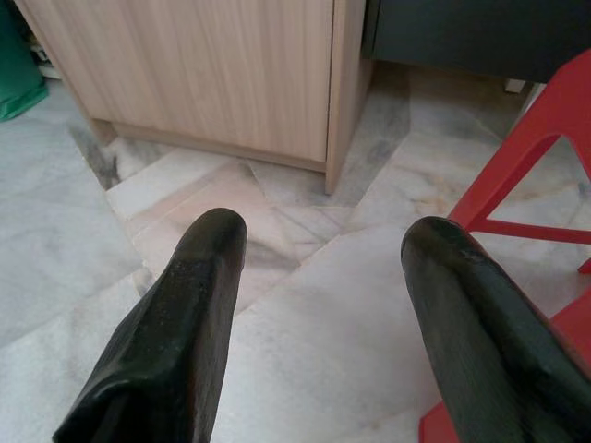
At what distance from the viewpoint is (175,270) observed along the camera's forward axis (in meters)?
0.070

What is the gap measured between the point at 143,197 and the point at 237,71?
1.148 feet

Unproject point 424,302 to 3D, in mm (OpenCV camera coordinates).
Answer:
(31, 20, 94)

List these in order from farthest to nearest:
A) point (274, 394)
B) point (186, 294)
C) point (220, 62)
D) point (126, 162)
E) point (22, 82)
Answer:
point (22, 82)
point (126, 162)
point (220, 62)
point (274, 394)
point (186, 294)

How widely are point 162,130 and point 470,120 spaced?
2.380 feet

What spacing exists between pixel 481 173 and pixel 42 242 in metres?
0.787

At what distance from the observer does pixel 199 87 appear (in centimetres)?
67.5

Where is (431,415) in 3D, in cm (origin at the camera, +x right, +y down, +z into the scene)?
(17.5, 25.8, 49.7)

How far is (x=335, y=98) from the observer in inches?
24.04

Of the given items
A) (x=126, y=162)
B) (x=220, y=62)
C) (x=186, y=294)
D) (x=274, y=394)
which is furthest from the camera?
(x=126, y=162)

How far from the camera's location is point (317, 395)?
1.828ft

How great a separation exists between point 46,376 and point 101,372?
0.682m

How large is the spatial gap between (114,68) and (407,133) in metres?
0.643

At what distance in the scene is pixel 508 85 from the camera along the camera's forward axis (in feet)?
3.291

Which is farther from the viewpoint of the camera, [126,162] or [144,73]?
[126,162]

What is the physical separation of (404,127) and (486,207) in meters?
0.497

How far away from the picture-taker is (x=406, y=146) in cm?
88.1

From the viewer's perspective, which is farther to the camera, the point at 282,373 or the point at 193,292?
the point at 282,373

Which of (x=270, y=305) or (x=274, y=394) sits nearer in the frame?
(x=274, y=394)

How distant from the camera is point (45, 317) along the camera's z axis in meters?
0.646

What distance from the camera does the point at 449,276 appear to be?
0.253 feet

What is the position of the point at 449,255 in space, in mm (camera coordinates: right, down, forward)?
(32, 7, 79)

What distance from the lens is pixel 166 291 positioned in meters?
0.065
